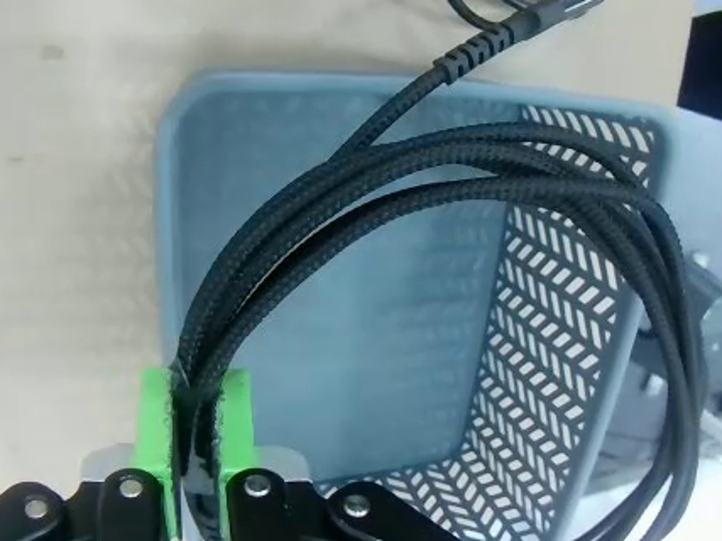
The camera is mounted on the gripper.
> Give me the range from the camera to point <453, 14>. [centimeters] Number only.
29.4
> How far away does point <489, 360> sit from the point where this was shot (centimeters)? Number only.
35.1
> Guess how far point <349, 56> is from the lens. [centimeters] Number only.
29.9
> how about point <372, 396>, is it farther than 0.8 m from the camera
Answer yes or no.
No.
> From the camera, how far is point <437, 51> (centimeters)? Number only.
30.2
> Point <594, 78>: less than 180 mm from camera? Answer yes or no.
No.
